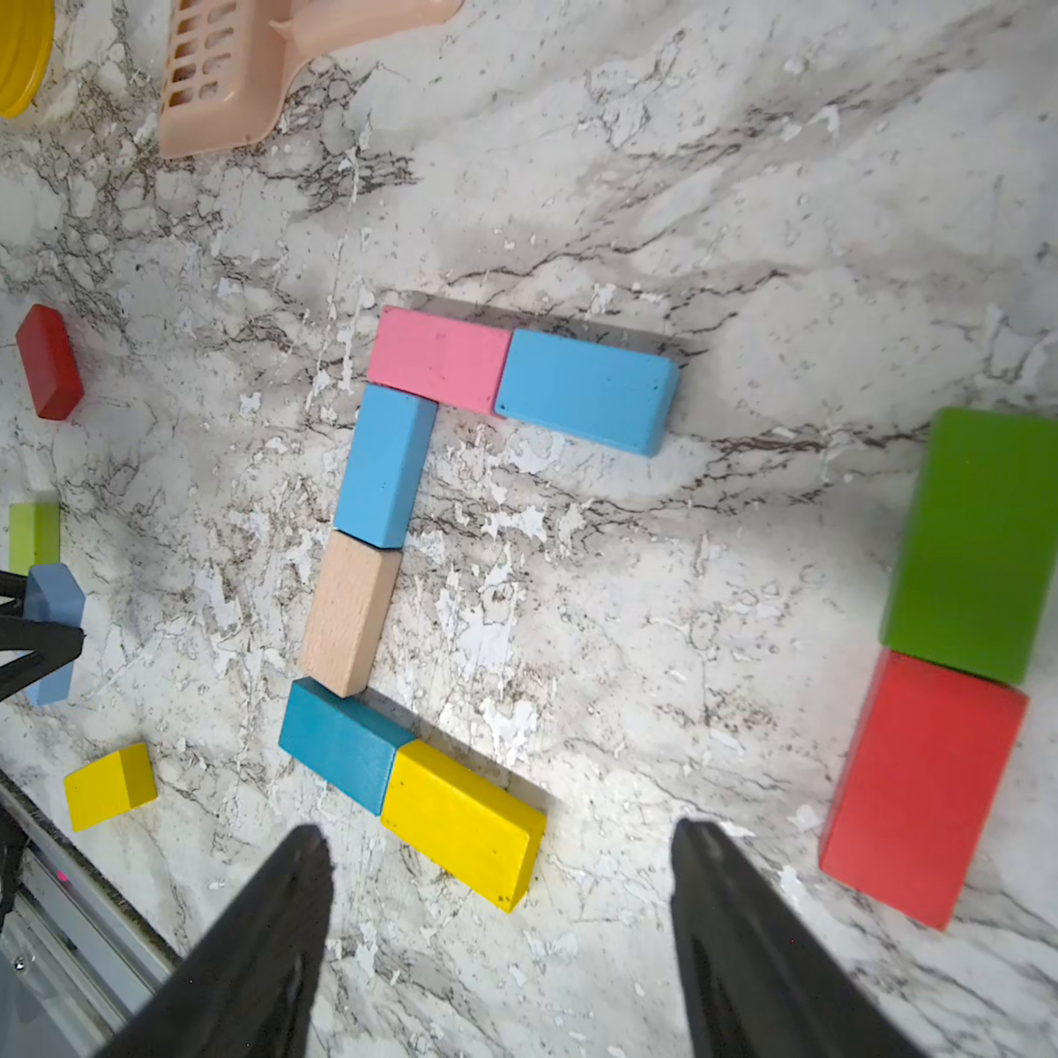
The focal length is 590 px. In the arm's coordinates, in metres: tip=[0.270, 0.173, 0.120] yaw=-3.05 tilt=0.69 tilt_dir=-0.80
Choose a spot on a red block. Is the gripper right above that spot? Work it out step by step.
Red block: at (921, 786)
Going straight down, the gripper lands at: (650, 707)
Gap right in the picture ≈ 0.072 m
Gap up in the picture ≈ -0.008 m
Picture right, in the arm's axes = (cos(yaw), sin(yaw)) = (cos(-3.05), sin(-3.05)) = (-0.996, -0.091)
Picture up, in the arm's axes = (-sin(yaw), cos(yaw)) = (0.091, -0.996)
Move = gap right × picture right + gap up × picture up = 0.072 × (-0.996, -0.091) + (-0.008) × (0.091, -0.996) = (-0.072, 0.001) m
Target = tip + move = (0.270, 0.173) + (-0.072, 0.001) = (0.198, 0.174) m
Distance to move = √((-0.072)² + 0.001²) = 0.072 m
Lined up (within 0.02 m)? 0.072 ≥ 0.02, so no
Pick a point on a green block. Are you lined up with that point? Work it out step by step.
Green block: at (983, 540)
Going straight down, the gripper lands at: (650, 707)
Gap right in the picture ≈ 0.085 m
Gap up in the picture ≈ 0.051 m
Picture right, in the arm's axes = (cos(yaw), sin(yaw)) = (cos(-3.05), sin(-3.05)) = (-0.996, -0.091)
Picture up, in the arm's axes = (-sin(yaw), cos(yaw)) = (0.091, -0.996)
Move = gap right × picture right + gap up × picture up = 0.085 × (-0.996, -0.091) + 0.051 × (0.091, -0.996) = (-0.080, -0.059) m
Target = tip + move = (0.270, 0.173) + (-0.080, -0.059) = (0.190, 0.114) m
Distance to move = √((-0.080)² + (-0.059)²) = 0.099 m
Lined up (within 0.02 m)? 0.099 ≥ 0.02, so no
